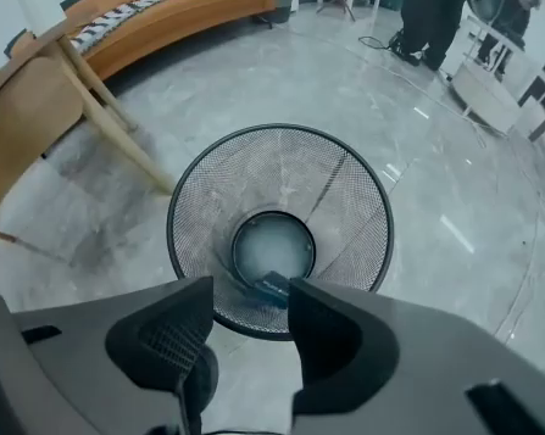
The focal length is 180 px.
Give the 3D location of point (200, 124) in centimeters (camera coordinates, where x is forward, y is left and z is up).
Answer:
(56.3, 25.3, 32.4)

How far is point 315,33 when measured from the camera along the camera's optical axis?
869 millimetres

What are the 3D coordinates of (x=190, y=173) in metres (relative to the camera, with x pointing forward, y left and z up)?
(0.197, 0.095, 0.050)

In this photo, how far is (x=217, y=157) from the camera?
217mm

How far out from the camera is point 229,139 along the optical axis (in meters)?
0.211

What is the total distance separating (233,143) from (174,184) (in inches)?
13.22

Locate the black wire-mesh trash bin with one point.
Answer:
(355,177)

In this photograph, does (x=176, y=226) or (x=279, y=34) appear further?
(x=279, y=34)

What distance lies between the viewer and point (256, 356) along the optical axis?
35.0cm

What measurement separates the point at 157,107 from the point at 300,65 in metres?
0.697

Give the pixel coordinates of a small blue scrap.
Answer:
(273, 289)

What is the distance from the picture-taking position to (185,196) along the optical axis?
0.199 meters

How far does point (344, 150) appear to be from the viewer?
0.695 feet

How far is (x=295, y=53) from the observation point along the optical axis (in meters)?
0.747

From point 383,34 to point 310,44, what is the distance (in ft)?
2.726

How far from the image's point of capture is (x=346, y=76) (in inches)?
26.40

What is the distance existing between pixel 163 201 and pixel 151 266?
0.178m

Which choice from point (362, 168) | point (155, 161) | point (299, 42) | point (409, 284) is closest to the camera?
point (362, 168)

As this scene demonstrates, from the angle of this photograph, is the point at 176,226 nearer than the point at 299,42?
Yes
